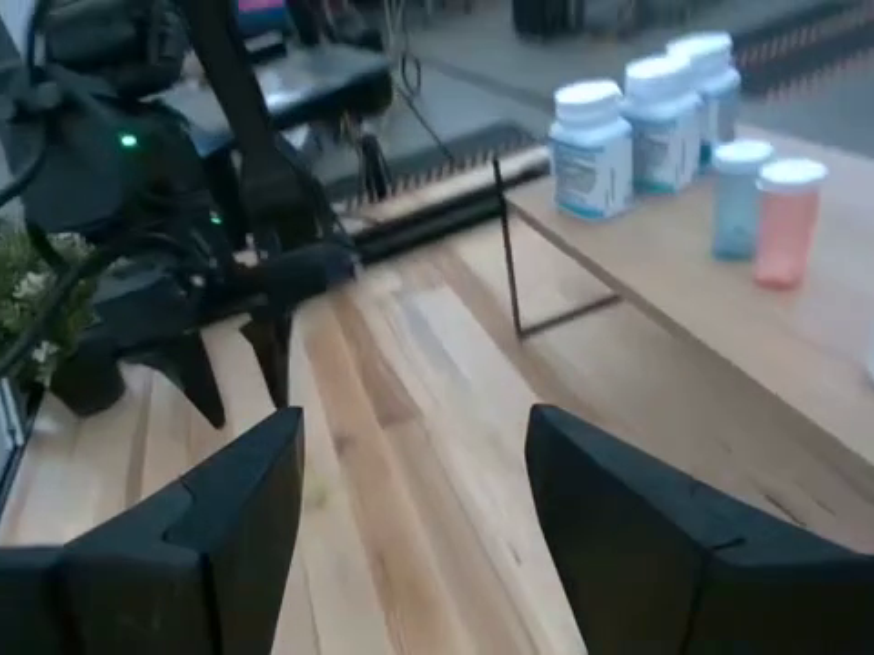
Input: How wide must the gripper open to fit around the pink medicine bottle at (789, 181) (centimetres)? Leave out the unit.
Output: 2.6
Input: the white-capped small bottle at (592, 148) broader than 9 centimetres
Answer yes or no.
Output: no
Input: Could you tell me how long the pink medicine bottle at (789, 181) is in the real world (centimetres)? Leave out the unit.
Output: 6.4
